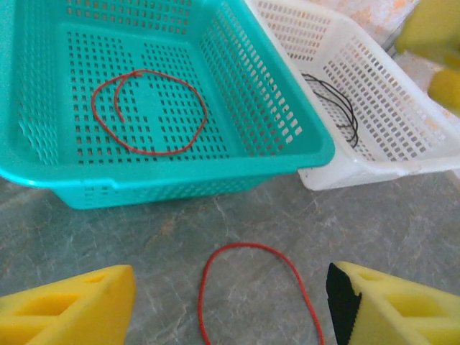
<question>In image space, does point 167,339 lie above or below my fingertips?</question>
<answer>below</answer>
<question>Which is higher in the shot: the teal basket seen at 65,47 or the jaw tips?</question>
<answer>the teal basket seen at 65,47</answer>
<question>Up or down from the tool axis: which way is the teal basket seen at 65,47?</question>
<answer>up</answer>
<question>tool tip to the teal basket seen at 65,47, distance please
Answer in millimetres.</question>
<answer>378</answer>
